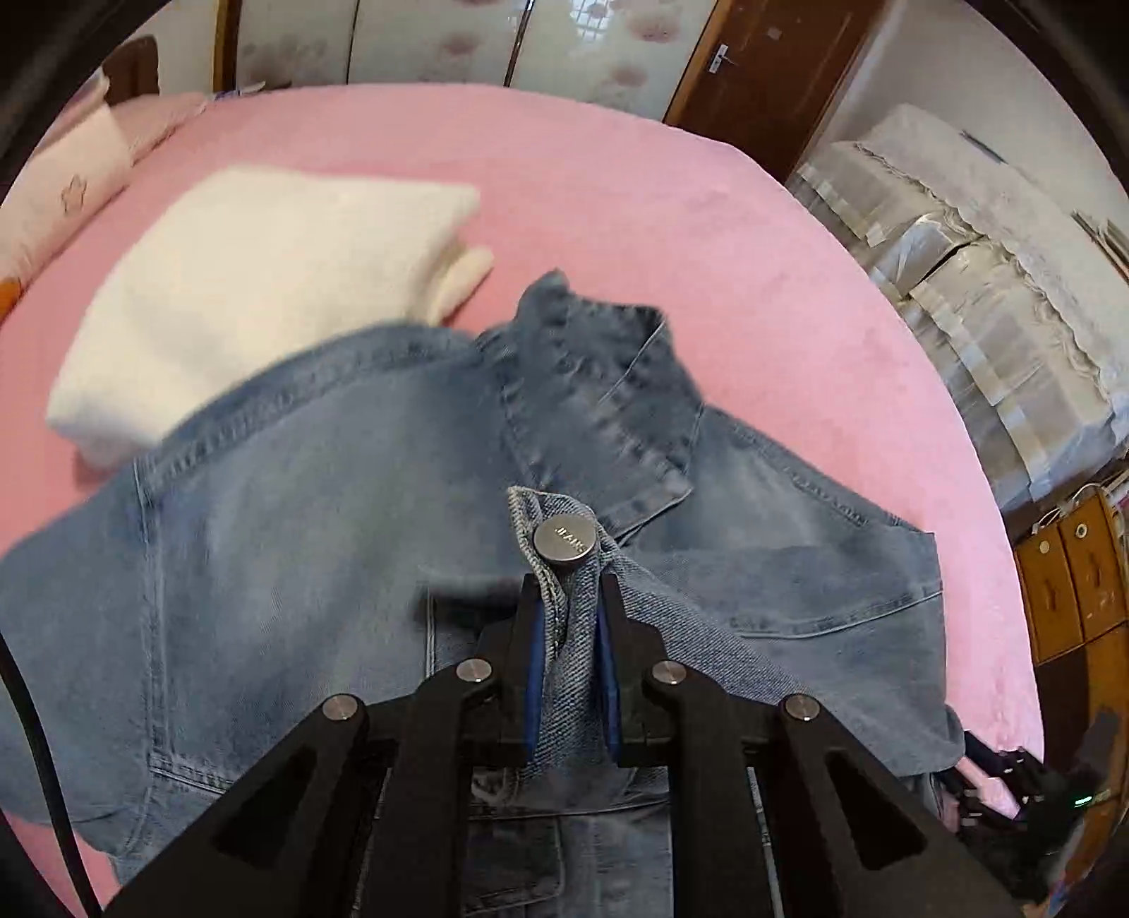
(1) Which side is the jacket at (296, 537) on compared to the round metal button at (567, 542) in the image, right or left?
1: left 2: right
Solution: 1
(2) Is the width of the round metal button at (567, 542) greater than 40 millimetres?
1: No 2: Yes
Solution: 1
